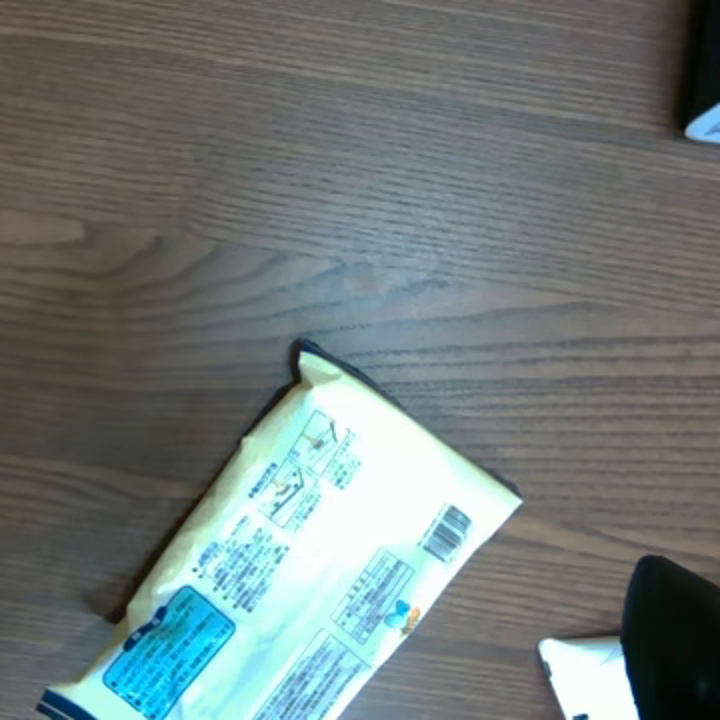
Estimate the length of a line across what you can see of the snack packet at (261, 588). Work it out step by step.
Physical size ≈ 11.6 cm
Edge pixels: (180, 528), (373, 671)
Size in the image = sqrt((373 - 180)^2 + (671 - 528)^2) = 240 px
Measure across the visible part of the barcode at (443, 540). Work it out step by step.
Physical size ≈ 2.5 cm
Edge pixels: (434, 556), (461, 512)
Size in the image = sqrt((461 - 434)^2 + (556 - 512)^2) = 52 px
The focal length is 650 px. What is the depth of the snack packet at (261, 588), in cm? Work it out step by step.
Depth = focal length * physical size / size in the image = 650 * 11.6 / 240 = 31.4 cm
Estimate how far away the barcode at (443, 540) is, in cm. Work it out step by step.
Depth = focal length * physical size / size in the image = 650 * 2.5 / 52 = 31.2 cm
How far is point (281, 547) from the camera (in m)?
0.32
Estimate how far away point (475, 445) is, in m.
0.35
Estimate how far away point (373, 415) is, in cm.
31.5
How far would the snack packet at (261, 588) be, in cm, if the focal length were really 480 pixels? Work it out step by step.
Depth = focal length * physical size / size in the image = 480 * 11.6 / 240 = 23.2 cm
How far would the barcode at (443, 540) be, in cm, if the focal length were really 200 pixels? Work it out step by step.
Depth = focal length * physical size / size in the image = 200 * 2.5 / 52 = 9.6 cm
